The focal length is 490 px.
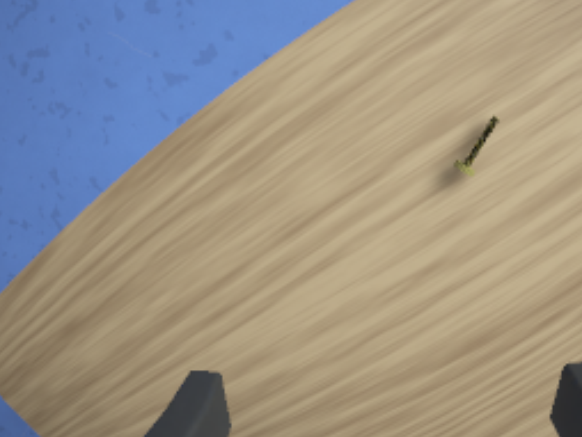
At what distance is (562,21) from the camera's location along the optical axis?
0.586 ft

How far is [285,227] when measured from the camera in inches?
8.70

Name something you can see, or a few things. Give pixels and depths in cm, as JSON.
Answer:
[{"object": "bolt", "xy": [477, 149], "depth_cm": 19.5}]

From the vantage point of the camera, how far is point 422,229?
0.706 feet

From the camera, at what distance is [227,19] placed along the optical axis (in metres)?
0.196

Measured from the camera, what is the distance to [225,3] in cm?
19.4

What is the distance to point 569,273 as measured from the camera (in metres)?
0.215

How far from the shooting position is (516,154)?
200mm

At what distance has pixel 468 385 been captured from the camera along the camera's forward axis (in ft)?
0.788

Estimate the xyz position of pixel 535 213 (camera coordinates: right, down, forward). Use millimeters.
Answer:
(111, -3, 207)
